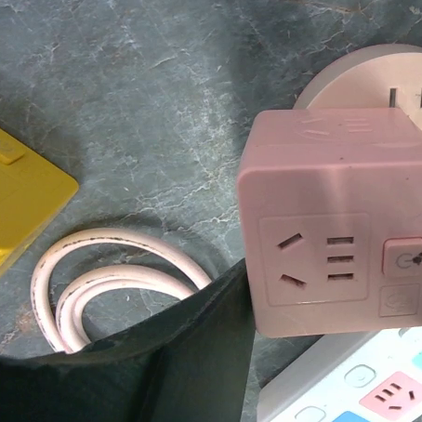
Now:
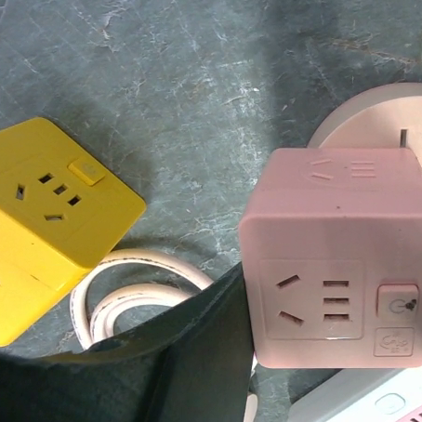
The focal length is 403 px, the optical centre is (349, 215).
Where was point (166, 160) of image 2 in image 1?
[95, 134]
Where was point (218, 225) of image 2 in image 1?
[161, 202]
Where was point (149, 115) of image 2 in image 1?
[69, 84]
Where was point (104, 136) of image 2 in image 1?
[20, 110]
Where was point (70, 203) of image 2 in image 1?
out of view
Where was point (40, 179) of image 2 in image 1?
out of view
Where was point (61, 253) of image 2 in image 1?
out of view
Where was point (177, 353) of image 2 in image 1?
on the gripper
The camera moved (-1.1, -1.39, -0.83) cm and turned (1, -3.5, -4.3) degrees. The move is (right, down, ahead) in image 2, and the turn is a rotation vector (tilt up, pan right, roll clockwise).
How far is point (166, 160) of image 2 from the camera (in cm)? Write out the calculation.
Match in image 1: (95, 134)
Lens distortion: small
Without the rotation = (95, 134) rotated by (-1, 3.5, 4.3) degrees = (135, 127)
Disparity in y = 127 - 160 = -33 px
Pixels from centre = 127 - 215 = -88 px
Depth = (focal length * move down - pixels from centre * move ahead) / disparity = (403 * (-1.39) - (-88) * (-0.83)) / (-33) = (-560.17 - 73.04) / (-33) = -633.21 / (-33) = 19.2 cm
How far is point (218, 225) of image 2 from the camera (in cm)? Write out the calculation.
Match in image 1: (161, 202)
Lens distortion: small
Without the rotation = (161, 202) rotated by (-1, 3.5, 4.3) degrees = (191, 197)
Disparity in y = 197 - 225 = -28 px
Pixels from centre = 197 - 215 = -18 px
Depth = (focal length * move down - pixels from centre * move ahead) / disparity = (403 * (-1.39) - (-18) * (-0.83)) / (-28) = (-560.17 - 14.94) / (-28) = -575.11 / (-28) = 20.5 cm
